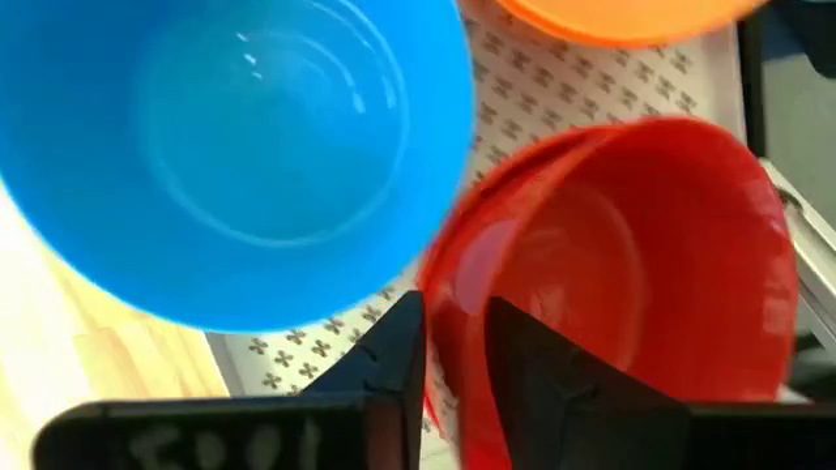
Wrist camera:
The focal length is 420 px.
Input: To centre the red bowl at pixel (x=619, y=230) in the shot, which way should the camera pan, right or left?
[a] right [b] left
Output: [a] right
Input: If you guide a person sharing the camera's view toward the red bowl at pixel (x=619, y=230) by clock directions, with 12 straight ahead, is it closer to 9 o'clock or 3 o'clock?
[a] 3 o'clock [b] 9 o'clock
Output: [a] 3 o'clock
